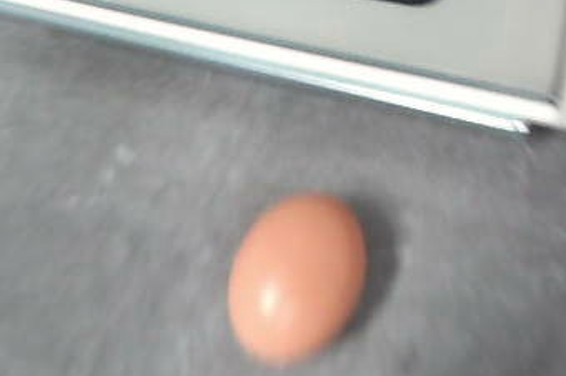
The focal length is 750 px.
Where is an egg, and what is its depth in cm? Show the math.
Pixel: (298, 275)
Edges: (297, 195), (297, 360)
Size in pixels = 360 - 195 = 165 px
Actual size ≈ 5.6 cm
Distance = focal length * actual size / size in pixels = 750 * 5.6 / 165 = 25.5 cm
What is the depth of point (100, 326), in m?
0.299
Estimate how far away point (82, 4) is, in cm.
32.2
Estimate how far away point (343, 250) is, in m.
0.245
